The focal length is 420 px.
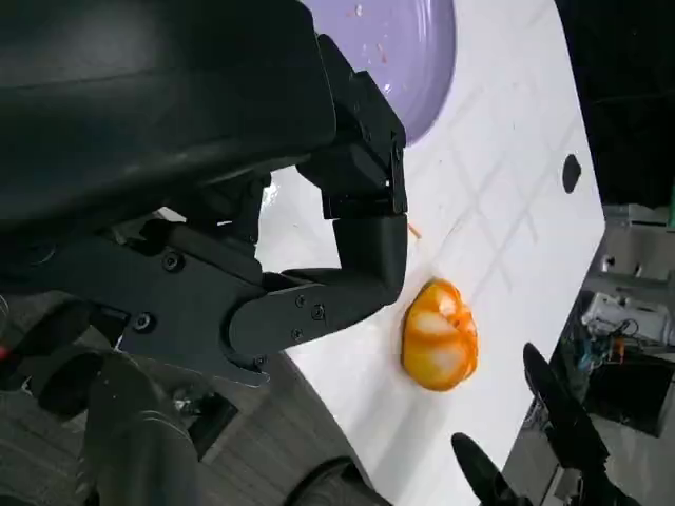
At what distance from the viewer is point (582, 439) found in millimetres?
295

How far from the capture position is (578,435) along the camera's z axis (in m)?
0.30

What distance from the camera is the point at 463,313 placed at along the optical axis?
40.4 centimetres

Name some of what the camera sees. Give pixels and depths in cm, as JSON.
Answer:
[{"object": "bread", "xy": [439, 333], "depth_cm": 38.0}]

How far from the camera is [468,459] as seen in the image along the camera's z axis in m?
0.34

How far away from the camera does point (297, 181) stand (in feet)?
0.98

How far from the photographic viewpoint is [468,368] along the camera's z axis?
15.39 inches
